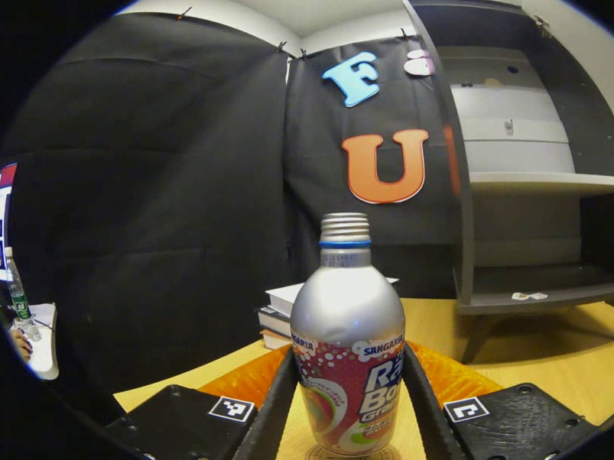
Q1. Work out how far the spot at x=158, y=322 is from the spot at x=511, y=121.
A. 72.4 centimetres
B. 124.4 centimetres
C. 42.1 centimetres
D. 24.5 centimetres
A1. B

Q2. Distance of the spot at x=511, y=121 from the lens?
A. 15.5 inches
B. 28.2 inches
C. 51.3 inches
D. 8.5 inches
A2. A

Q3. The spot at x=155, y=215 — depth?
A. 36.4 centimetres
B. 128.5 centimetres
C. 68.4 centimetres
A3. C

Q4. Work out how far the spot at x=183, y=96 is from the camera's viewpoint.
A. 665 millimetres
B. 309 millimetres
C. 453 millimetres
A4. A

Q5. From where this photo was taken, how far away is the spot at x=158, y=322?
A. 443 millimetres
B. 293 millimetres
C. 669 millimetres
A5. C

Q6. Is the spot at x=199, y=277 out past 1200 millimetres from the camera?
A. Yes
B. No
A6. B

